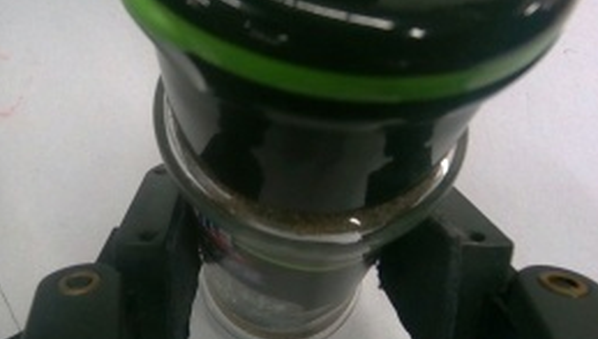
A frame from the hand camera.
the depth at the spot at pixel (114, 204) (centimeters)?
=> 14.1 cm from the camera.
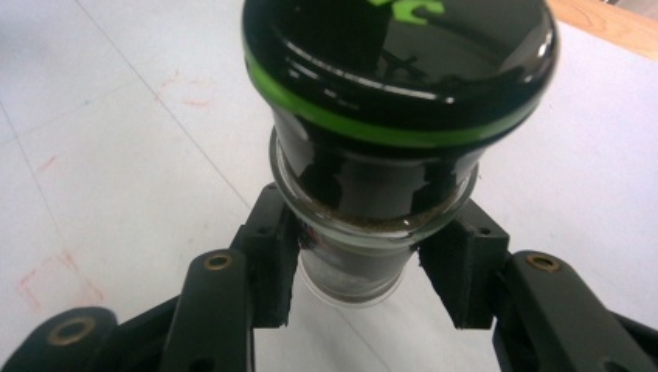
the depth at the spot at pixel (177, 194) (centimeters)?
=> 20.3 cm from the camera.
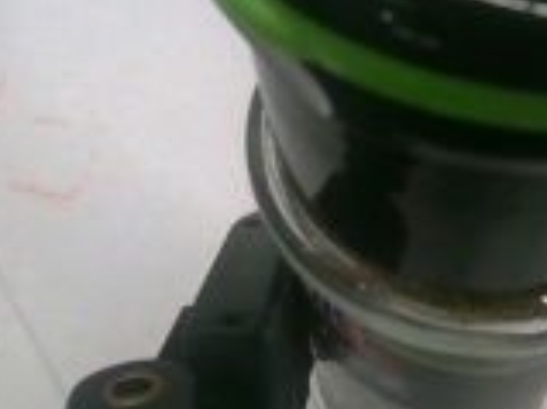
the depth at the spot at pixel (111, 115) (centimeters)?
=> 21.6 cm from the camera.
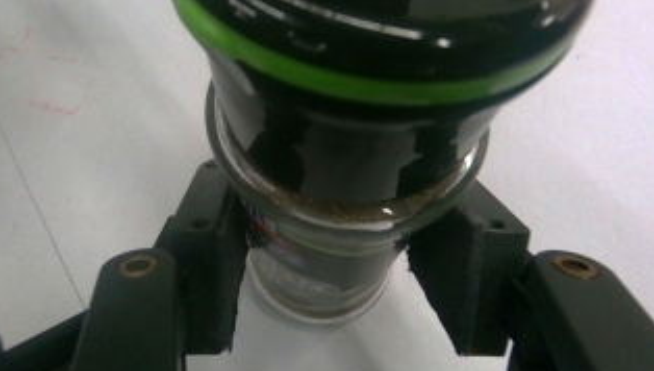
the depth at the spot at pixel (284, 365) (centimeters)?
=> 12.4 cm from the camera.
